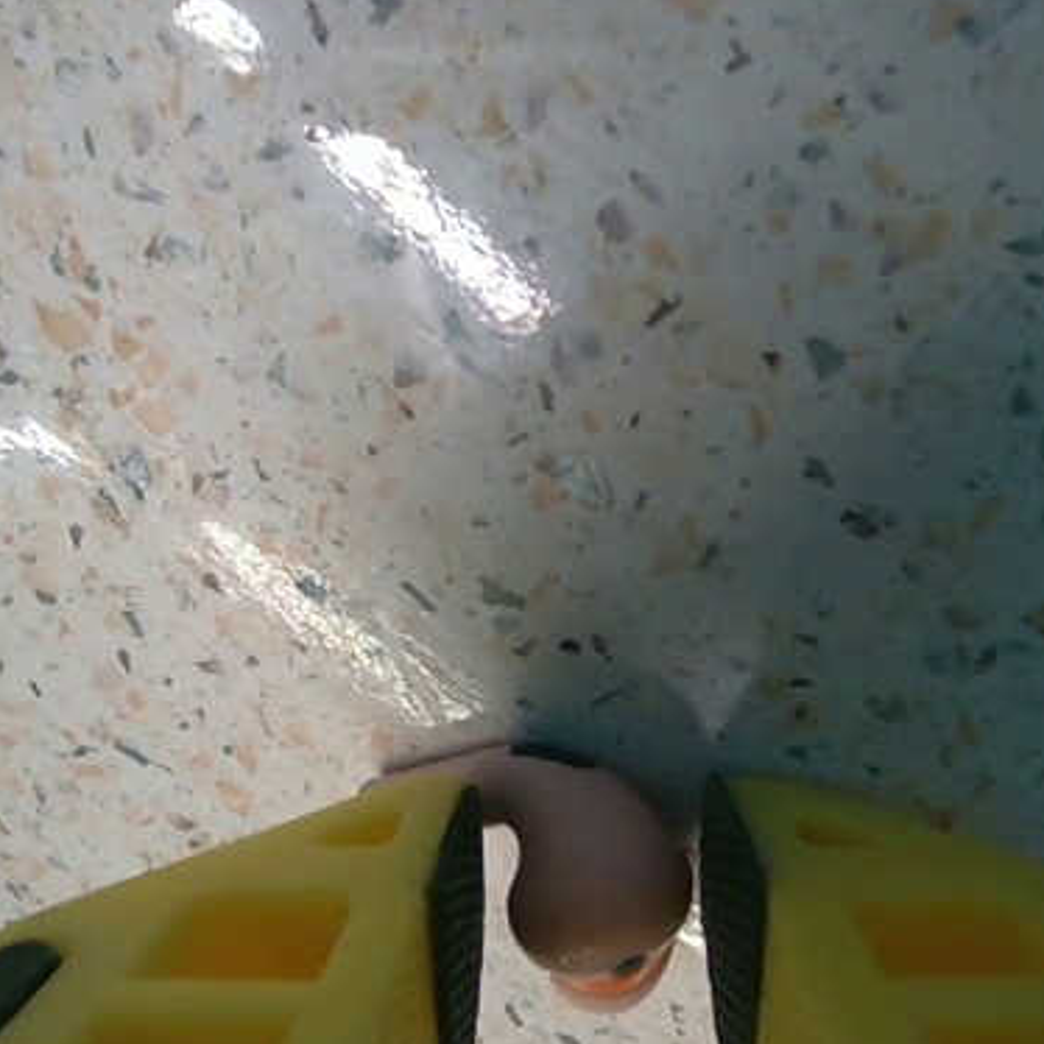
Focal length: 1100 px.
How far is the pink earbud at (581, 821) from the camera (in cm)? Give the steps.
Physical size ≈ 1.2 cm
Edge pixels: (512, 886), (623, 783)
Size in the image = √((623 - 512)² + (886 - 783)²) = 151 px
Distance from the camera = focal length · physical size / size in the image = 1100 · 1.2 / 151 = 8.7 cm
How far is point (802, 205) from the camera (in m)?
0.068
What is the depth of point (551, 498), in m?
0.083
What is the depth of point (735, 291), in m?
0.072
